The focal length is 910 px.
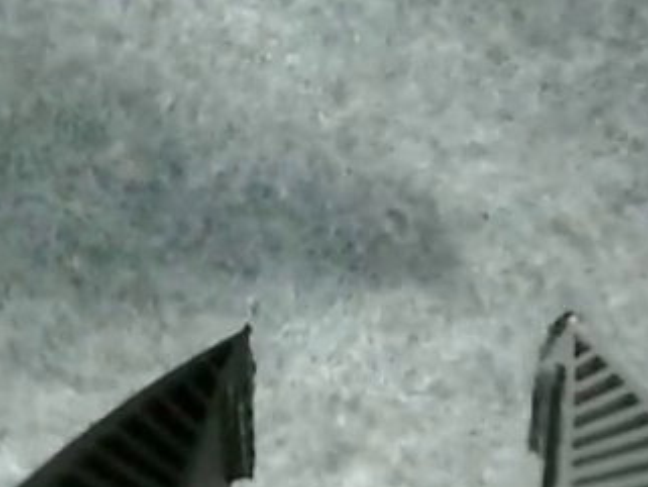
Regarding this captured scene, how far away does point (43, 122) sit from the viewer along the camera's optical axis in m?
0.145

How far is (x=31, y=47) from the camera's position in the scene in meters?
0.143

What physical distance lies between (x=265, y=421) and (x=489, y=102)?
0.062 m

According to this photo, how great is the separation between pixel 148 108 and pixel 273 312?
0.125 ft

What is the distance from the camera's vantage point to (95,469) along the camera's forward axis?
0.329 feet

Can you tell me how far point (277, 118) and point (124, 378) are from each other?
4.9 cm

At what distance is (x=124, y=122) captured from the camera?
0.472ft

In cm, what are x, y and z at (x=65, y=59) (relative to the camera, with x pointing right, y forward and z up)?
(-4.1, 14.3, 2.9)

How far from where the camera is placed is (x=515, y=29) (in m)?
0.139

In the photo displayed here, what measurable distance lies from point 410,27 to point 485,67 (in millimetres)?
13

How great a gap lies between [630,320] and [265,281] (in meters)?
0.057

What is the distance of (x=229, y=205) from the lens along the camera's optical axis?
145 mm

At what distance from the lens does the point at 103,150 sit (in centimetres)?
14.5

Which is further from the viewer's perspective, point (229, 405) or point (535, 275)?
point (535, 275)

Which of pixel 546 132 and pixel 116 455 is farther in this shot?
pixel 546 132

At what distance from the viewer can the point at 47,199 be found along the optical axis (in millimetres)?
146

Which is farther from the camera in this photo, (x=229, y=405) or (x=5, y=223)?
(x=5, y=223)

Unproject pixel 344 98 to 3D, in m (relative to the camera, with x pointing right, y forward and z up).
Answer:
(0.003, 0.141, 0.023)

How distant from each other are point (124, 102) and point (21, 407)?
5.3 centimetres

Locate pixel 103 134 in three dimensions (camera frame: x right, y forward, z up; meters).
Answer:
(-0.035, 0.144, 0.017)

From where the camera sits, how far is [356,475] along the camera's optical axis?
149 mm
